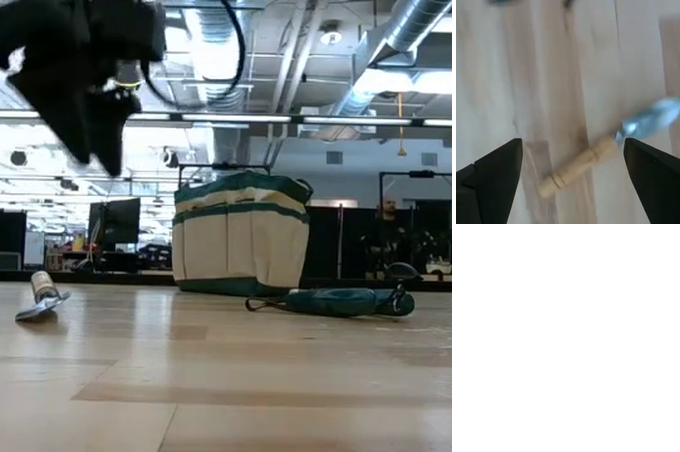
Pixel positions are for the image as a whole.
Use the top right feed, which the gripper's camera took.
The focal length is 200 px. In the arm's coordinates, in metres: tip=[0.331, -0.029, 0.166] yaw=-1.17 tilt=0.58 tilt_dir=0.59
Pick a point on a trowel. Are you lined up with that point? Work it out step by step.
Trowel: pixel (604, 152)
Where the gripper would land: (579, 154)
Error right in the image ≈ 0.030 m
Error up in the image ≈ 0.001 m
Image right, in the arm's axes = (cos(yaw), sin(yaw)) = (cos(-1.17), sin(-1.17)) = (0.390, -0.921)
Image up, in the arm's axes = (-sin(yaw), cos(yaw)) = (0.921, 0.390)
Move = error right × image right + error up × image up = 0.030 × (0.390, -0.921) + 0.001 × (0.921, 0.390) = (0.013, -0.027) m
New position = tip + move = (0.331, -0.029) + (0.013, -0.027) = (0.344, -0.056) m
Distance to move = √(0.013² + (-0.027)²) = 0.030 m
Lined up (within 0.02 m)? 0.030 ≥ 0.02, so no
